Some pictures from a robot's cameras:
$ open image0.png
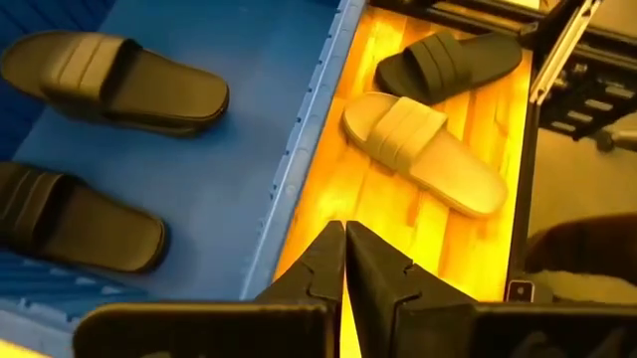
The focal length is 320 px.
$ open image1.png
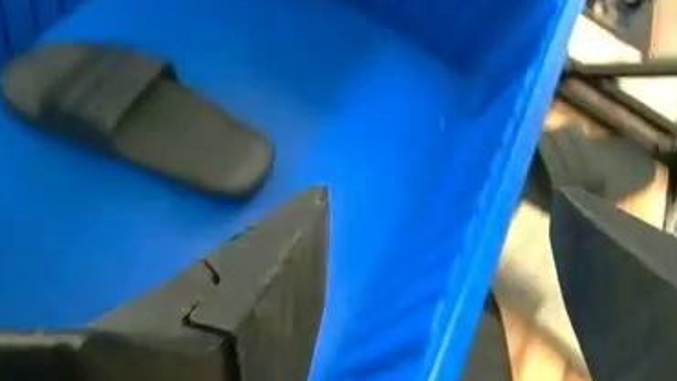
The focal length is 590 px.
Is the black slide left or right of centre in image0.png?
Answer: Right.
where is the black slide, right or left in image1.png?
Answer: Left.
